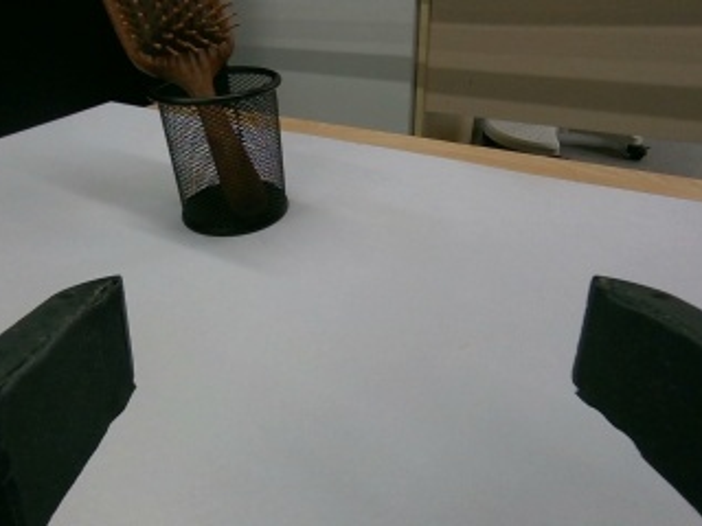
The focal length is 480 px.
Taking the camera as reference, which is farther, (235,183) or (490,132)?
(490,132)

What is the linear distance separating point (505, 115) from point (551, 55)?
194 millimetres

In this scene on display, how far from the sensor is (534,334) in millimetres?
254

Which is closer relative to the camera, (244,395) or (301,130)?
(244,395)

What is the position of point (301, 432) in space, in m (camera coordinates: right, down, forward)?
(-0.021, 0.073, 0.202)

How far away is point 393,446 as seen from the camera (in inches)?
7.78

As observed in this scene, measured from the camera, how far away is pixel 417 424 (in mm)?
207

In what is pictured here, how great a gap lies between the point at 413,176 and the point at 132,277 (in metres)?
0.244

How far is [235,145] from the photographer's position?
0.306m

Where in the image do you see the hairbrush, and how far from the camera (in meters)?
(178, 38), 0.308 meters

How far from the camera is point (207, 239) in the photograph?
0.335m

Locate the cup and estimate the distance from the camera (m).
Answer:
(222,150), 0.304 m

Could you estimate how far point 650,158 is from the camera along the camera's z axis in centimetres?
192.4

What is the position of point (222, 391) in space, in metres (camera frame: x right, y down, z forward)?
(-0.061, 0.061, 0.220)

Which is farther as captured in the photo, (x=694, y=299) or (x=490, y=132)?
(x=490, y=132)

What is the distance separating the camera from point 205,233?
0.339m

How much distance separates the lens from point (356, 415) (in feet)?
0.690

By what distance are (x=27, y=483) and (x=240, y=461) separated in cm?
14.3
